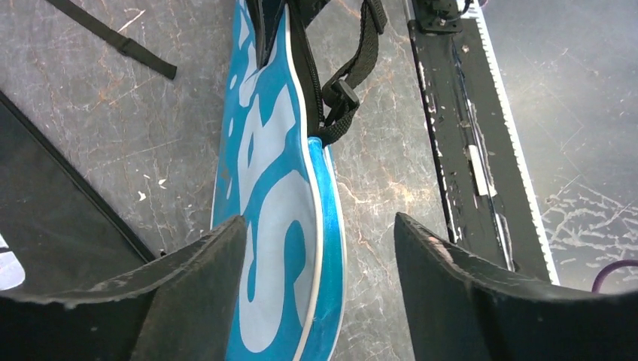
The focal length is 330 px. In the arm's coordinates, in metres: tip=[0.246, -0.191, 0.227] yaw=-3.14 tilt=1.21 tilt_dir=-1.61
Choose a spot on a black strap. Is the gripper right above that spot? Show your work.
Black strap: at (123, 43)
Where the gripper would land: (301, 262)
Gap right in the image ≈ -0.228 m
Gap up in the image ≈ 0.262 m
Image right, in the arm's axes = (cos(yaw), sin(yaw)) = (cos(-3.14), sin(-3.14)) = (-1.000, -0.002)
Image up, in the arm's axes = (-sin(yaw), cos(yaw)) = (0.002, -1.000)
Move = gap right × image right + gap up × image up = -0.228 × (-1.000, -0.002) + 0.262 × (0.002, -1.000) = (0.229, -0.262) m
New position = tip + move = (0.246, -0.191) + (0.229, -0.262) = (0.475, -0.453) m
Length of the move = √(0.229² + (-0.262)²) = 0.348 m
Lined up (within 0.02 m)? 0.348 ≥ 0.02, so no
